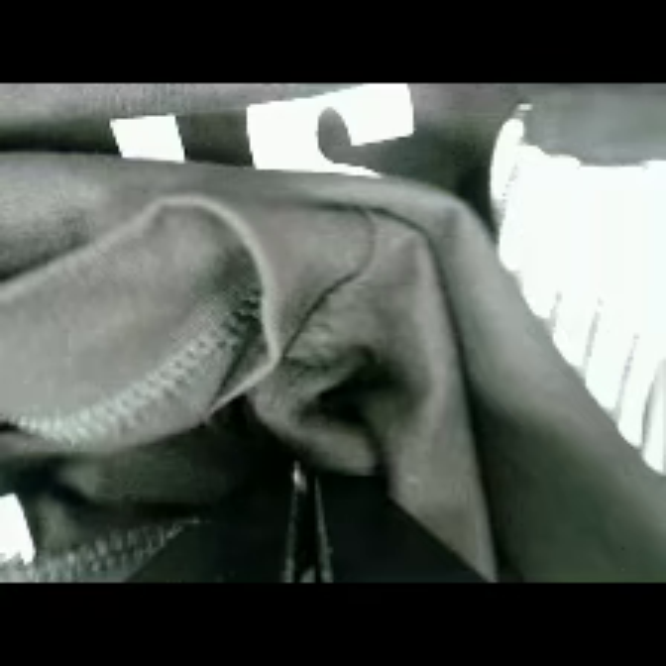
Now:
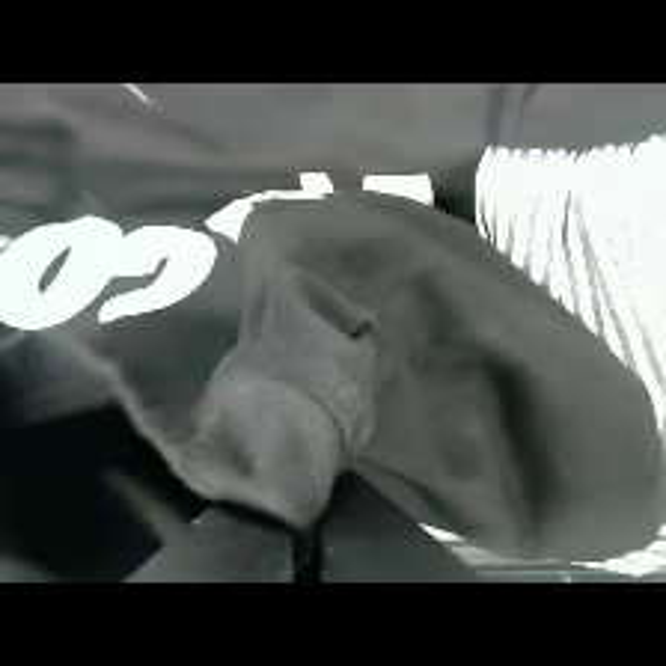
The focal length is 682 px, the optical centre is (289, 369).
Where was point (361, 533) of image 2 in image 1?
on the gripper
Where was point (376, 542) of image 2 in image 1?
on the gripper
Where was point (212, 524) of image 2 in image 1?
on the gripper
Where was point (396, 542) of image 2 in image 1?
on the gripper
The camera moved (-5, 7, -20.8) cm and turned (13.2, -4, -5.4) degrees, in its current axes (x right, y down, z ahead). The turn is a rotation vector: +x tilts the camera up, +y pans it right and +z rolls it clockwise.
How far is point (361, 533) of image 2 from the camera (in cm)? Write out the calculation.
In image 1: it moves with the camera, so can't triangulate
Depth ≈ 13.9 cm
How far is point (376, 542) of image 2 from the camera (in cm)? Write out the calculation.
In image 1: it moves with the camera, so can't triangulate
Depth ≈ 13.5 cm
